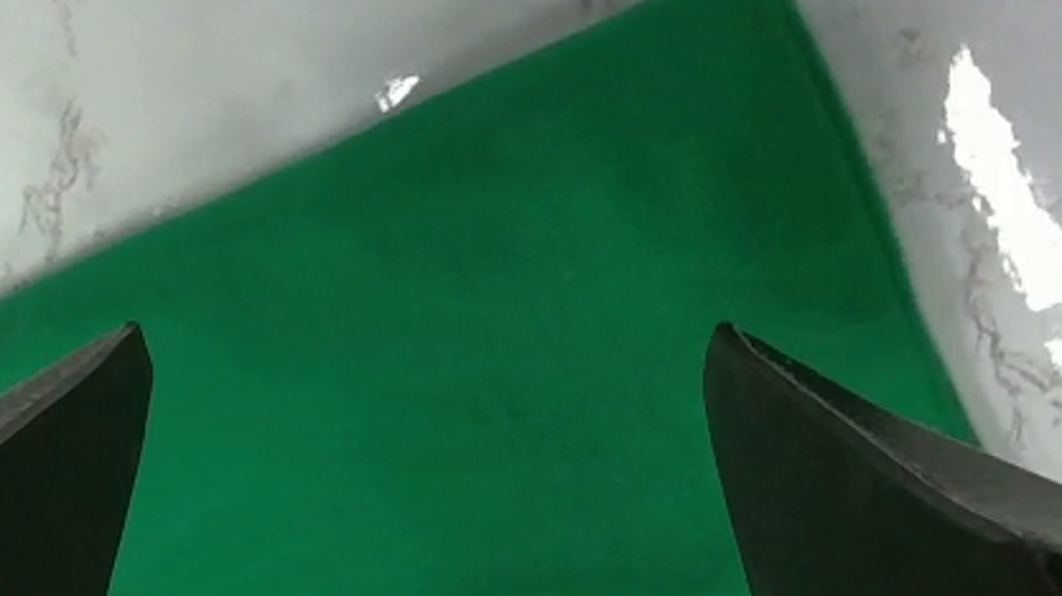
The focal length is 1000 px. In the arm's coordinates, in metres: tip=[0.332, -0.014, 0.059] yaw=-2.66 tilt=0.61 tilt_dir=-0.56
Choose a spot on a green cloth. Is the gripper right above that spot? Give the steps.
Green cloth: at (426, 579)
Where the gripper would land: (499, 255)
Gap right in the image ≈ -0.016 m
Gap up in the image ≈ -0.081 m
Image right, in the arm's axes = (cos(yaw), sin(yaw)) = (cos(-2.66), sin(-2.66)) = (-0.886, -0.463)
Image up, in the arm's axes = (-sin(yaw), cos(yaw)) = (0.463, -0.886)
Move = gap right × image right + gap up × image up = -0.016 × (-0.886, -0.463) + (-0.081) × (0.463, -0.886) = (-0.023, 0.079) m
New position = tip + move = (0.332, -0.014) + (-0.023, 0.079) = (0.309, 0.065) m
Distance to move = √((-0.023)² + 0.079²) = 0.082 m
Lined up (within 0.02 m)? 0.082 ≥ 0.02, so no
